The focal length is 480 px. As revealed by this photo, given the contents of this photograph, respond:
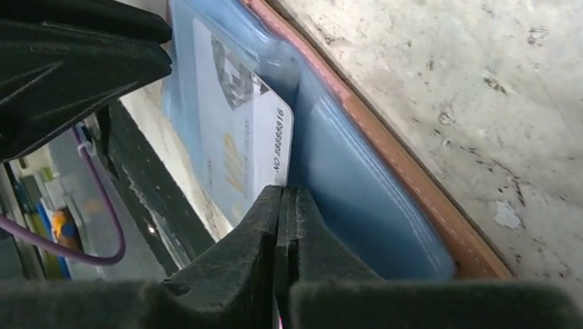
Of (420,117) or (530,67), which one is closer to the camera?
(530,67)

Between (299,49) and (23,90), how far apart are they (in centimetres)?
11.0

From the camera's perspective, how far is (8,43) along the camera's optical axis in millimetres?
157

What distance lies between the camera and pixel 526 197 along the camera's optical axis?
91 mm

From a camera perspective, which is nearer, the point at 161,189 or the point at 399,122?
the point at 399,122

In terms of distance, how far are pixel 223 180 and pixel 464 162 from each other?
10.8 cm

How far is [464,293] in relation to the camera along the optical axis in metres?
0.033

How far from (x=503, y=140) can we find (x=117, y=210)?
43.0 centimetres

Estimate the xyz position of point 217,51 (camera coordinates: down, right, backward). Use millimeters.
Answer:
(-37, -24, -158)

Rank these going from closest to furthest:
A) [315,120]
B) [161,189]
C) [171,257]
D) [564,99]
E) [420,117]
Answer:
1. [564,99]
2. [420,117]
3. [315,120]
4. [161,189]
5. [171,257]

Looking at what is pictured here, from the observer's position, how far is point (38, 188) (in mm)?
2380

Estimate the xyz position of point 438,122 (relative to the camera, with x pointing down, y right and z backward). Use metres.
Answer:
(-0.009, 0.032, -0.103)

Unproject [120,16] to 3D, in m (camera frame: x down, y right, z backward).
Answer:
(-0.056, -0.064, -0.180)

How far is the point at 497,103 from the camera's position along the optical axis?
8.9 centimetres

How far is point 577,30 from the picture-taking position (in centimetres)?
7.2

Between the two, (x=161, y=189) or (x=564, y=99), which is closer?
(x=564, y=99)

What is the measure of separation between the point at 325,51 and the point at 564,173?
6.6cm

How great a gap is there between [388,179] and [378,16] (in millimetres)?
38

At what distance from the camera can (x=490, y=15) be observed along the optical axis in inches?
3.27

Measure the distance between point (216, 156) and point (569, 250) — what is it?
128mm

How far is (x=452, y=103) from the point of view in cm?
9.8

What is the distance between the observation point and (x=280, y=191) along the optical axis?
0.443 feet

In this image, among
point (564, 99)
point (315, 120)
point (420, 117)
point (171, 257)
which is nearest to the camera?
point (564, 99)
